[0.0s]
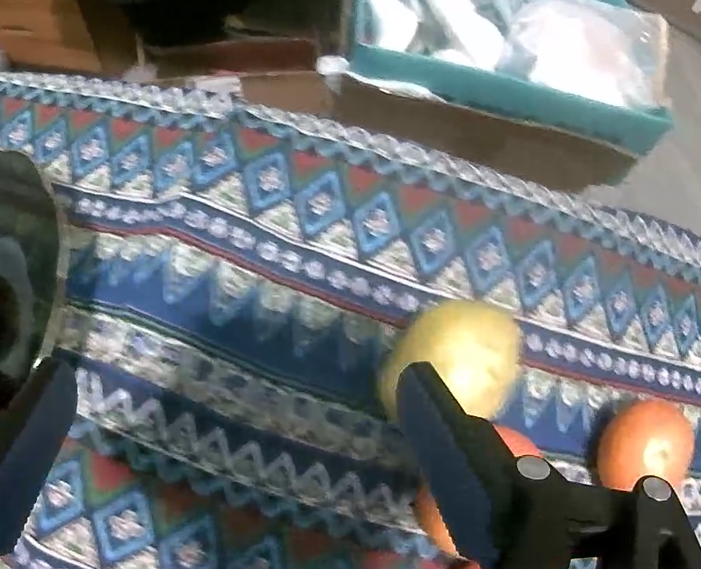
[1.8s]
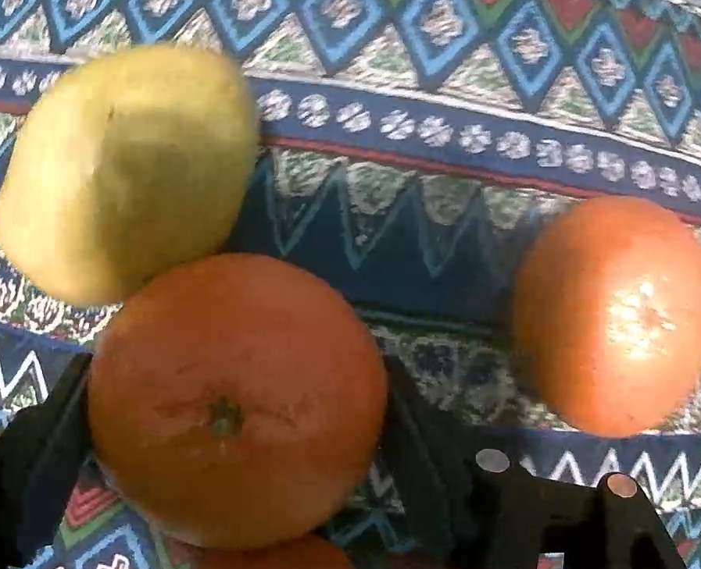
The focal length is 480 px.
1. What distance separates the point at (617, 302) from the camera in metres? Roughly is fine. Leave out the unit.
0.10
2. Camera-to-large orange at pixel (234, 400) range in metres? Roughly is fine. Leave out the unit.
0.08
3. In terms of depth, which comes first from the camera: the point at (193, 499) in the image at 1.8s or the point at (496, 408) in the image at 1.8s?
point at (193, 499) in the image at 1.8s
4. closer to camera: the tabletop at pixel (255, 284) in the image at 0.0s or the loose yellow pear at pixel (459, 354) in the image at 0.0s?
loose yellow pear
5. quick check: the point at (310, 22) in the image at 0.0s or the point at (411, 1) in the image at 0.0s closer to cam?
point at (411, 1) in the image at 0.0s
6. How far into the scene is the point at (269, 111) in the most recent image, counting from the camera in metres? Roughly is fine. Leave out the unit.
0.16
